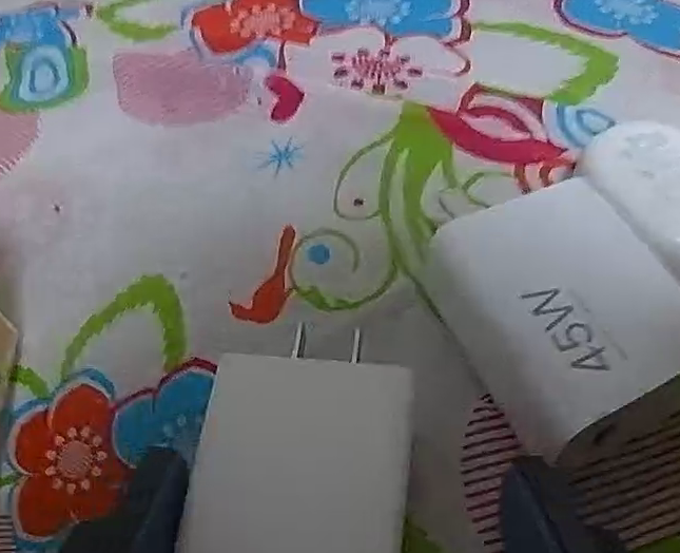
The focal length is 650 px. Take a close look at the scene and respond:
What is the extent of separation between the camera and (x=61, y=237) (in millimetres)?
183

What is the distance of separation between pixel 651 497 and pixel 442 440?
0.159 feet

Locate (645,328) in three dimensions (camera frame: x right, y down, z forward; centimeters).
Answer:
(6.2, 1.0, 12.0)

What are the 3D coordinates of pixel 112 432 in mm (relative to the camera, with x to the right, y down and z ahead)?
(-53, 36, 142)

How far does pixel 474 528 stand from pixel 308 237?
8.8cm

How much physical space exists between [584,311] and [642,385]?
20 millimetres

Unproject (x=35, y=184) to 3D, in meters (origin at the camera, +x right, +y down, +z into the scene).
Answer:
(-0.102, -0.032, 0.200)

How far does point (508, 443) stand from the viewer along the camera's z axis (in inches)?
5.29

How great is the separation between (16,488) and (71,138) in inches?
5.09

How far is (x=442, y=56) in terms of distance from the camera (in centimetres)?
23.0

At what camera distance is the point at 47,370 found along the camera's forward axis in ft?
0.505

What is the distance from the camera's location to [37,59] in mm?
254

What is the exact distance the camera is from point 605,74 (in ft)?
0.722

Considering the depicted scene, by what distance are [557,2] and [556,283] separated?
18.4 centimetres

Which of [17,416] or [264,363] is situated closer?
[264,363]

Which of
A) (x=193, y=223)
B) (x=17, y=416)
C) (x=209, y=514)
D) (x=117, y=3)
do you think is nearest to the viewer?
(x=209, y=514)

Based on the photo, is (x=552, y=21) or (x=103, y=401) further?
(x=552, y=21)

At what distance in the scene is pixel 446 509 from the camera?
126mm

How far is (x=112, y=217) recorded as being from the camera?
0.186 metres

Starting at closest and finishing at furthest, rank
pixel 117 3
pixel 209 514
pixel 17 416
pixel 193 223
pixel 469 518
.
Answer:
pixel 209 514, pixel 469 518, pixel 17 416, pixel 193 223, pixel 117 3

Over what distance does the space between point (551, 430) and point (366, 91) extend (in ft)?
0.460

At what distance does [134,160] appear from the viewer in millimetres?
202
